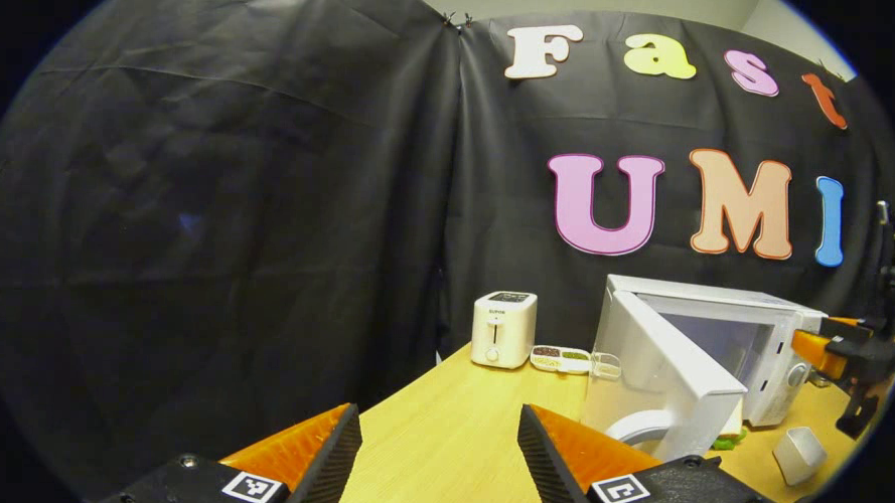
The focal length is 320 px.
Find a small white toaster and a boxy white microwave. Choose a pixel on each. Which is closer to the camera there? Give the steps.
Small white toaster: pixel (501, 309), depth ≈ 64.9 cm
Boxy white microwave: pixel (694, 354), depth ≈ 15.0 cm
Compare the depths: 15.0 < 64.9
Answer: boxy white microwave
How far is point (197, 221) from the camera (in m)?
0.370
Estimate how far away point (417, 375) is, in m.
0.912
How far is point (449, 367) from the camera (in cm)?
64.4
